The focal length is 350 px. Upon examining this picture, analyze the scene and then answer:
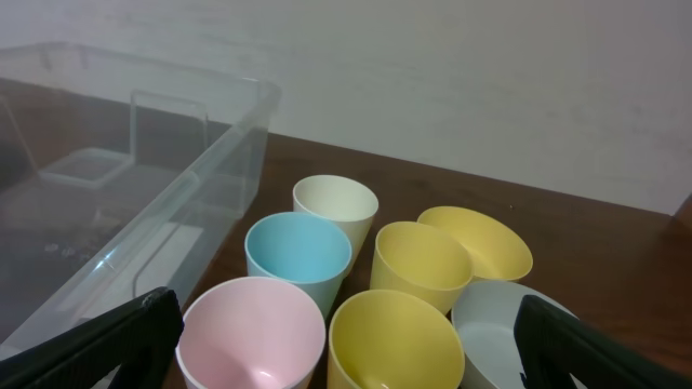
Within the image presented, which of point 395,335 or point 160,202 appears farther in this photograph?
point 395,335

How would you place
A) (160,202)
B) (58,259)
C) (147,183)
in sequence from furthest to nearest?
(147,183), (58,259), (160,202)

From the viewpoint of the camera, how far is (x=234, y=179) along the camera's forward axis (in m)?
0.330

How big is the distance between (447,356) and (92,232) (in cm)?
33.4

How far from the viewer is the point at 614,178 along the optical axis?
58.7 centimetres

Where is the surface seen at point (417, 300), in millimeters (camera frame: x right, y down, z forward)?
(48, 69, 224)

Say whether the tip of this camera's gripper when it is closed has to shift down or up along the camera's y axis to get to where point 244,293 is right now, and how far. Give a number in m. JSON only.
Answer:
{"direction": "down", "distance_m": 0.027}

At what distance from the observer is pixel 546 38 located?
19.62 inches

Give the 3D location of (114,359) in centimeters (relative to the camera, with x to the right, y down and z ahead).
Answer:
(-4.7, 3.4, 7.2)

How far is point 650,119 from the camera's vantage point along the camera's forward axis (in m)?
0.535

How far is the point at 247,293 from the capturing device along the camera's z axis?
218 mm

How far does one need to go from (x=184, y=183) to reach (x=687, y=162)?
2.428 ft

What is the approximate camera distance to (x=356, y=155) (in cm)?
60.2

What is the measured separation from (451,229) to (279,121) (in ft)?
1.149

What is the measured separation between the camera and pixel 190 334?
0.626 feet

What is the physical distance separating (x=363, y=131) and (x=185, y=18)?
33.2cm

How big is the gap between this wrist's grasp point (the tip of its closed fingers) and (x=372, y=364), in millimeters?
183

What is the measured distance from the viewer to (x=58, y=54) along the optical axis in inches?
15.34

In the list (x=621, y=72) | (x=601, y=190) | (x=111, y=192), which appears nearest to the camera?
(x=111, y=192)

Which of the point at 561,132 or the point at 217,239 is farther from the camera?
the point at 561,132

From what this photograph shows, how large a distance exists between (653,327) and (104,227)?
1.867 feet

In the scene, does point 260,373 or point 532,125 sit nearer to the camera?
point 260,373

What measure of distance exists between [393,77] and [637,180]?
1.473 feet

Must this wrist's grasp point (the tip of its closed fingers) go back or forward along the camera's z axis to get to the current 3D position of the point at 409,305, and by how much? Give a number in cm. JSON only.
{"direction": "forward", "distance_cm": 13.2}

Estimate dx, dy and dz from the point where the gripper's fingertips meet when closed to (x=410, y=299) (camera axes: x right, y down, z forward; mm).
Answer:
(44, 34, 131)

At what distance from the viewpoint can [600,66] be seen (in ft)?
1.667

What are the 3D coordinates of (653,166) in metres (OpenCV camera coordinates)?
(0.510, -0.043, 0.570)
